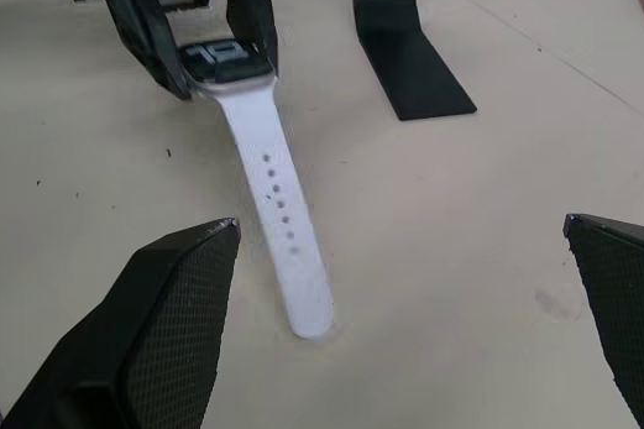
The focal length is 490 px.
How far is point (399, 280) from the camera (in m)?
0.224
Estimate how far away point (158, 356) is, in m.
0.064
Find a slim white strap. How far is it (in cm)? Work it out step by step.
Pixel: (250, 110)
Opposite edges: (243, 92), (324, 332)
Span in the image = √((324 - 243)² + (332 - 92)²) = 253 px
Real span ≈ 10.1 cm
Depth = focal length · real span / span in the image = 490 · 10.1 / 253 = 19.6 cm
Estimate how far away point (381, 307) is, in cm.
21.4
